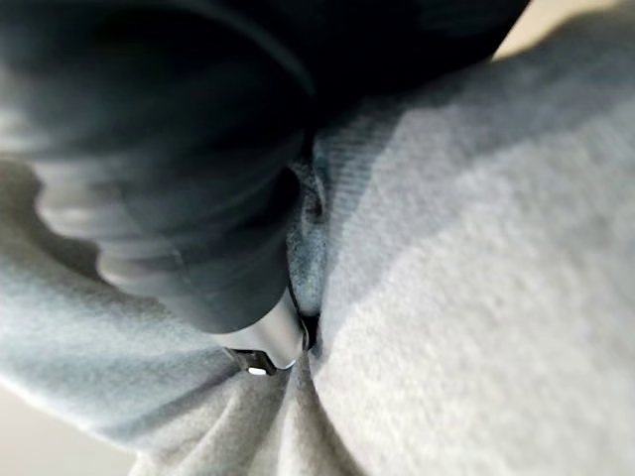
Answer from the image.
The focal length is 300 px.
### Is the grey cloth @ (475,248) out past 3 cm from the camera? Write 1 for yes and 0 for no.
1

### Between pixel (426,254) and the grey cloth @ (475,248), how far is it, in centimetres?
About 1.0 cm.

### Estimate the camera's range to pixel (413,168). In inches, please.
About 2.5 in from the camera.

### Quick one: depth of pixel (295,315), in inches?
I'd say 3.5 in.

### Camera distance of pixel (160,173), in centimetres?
About 4.6 cm from the camera.

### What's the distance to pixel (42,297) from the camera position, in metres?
The depth is 0.076 m.

